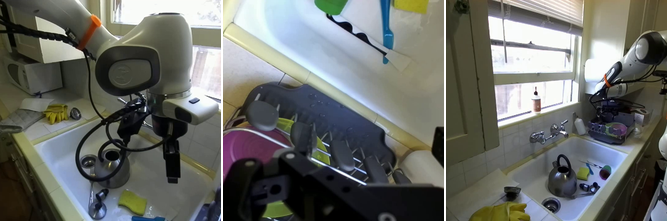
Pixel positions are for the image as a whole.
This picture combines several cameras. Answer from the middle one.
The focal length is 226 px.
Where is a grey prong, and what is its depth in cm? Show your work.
Position in the image: (261, 116)
Endpoints: (246, 110), (277, 121)
Apparent span = √((277 - 246)² + (121 - 110)²) = 33 px
True span ≈ 3.8 cm
Depth = focal length × true span / apparent span = 226 × 3.8 / 33 = 26.0 cm
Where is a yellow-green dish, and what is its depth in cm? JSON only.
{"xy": [276, 209], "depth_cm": 39.9}
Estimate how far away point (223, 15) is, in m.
0.327
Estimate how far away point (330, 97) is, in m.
0.393
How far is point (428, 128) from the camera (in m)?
0.464
